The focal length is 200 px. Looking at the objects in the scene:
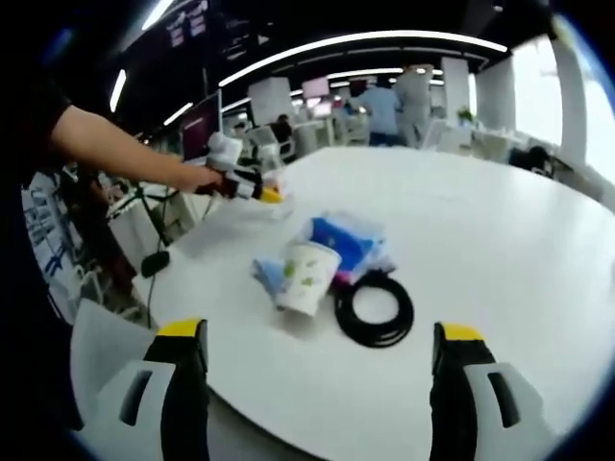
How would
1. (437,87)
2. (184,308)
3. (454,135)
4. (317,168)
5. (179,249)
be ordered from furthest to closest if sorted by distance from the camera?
(437,87), (454,135), (317,168), (179,249), (184,308)

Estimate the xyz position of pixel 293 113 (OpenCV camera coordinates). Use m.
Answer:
(-0.643, -3.425, 5.052)

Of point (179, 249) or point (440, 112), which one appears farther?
point (440, 112)

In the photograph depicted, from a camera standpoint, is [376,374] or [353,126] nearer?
[376,374]

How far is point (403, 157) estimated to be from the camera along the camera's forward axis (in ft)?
2.66

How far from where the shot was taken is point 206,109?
54.1cm

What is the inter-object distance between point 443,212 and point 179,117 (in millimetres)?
6814

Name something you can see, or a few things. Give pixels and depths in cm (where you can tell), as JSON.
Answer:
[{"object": "table", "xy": [500, 240]}, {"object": "pack", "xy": [347, 238], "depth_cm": 30.7}, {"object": "cup", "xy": [307, 276], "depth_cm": 23.0}]

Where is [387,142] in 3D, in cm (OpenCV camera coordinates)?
(94.7, -121.2, 238.9)

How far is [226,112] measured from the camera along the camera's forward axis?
4617 mm

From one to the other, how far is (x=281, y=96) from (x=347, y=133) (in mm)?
2642

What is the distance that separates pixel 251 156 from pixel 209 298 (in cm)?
378.8

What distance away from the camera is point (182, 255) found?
42.7 cm

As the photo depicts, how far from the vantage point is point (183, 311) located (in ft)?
0.93

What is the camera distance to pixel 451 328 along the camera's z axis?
78 mm

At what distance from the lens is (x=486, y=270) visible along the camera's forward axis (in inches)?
9.81

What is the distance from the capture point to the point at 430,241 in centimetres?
33.8

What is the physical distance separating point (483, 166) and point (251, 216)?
974 mm
